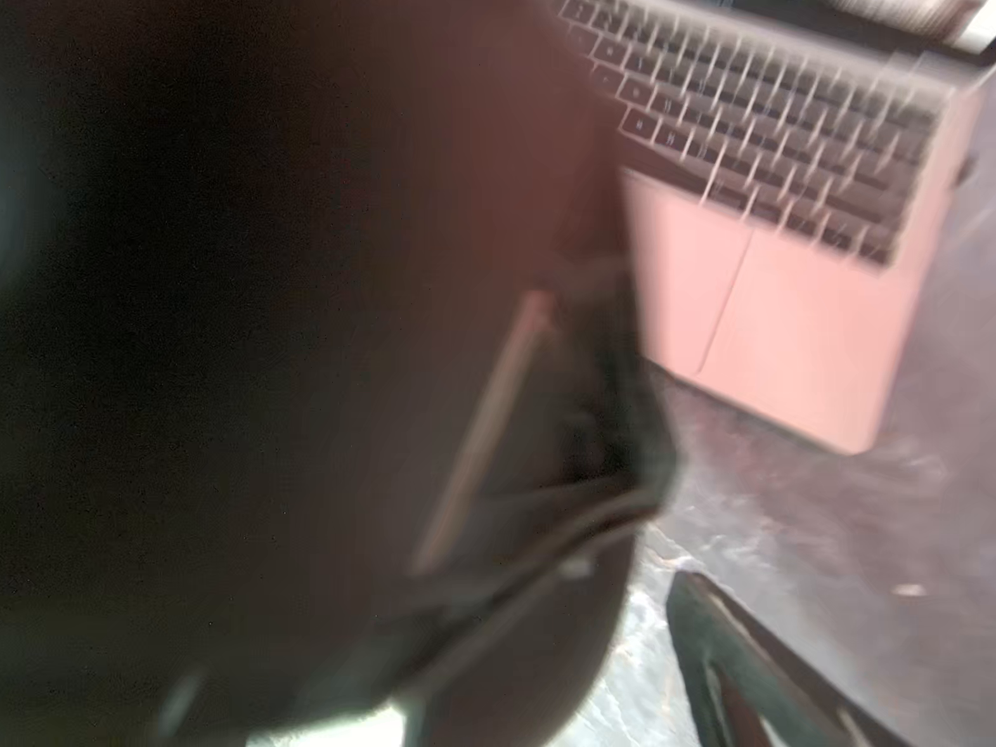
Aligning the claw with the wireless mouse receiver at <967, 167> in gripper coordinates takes 28.5 centimeters right and 7.1 centimeters up.
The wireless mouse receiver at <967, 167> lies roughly 35.7 centimeters from the fingertips.
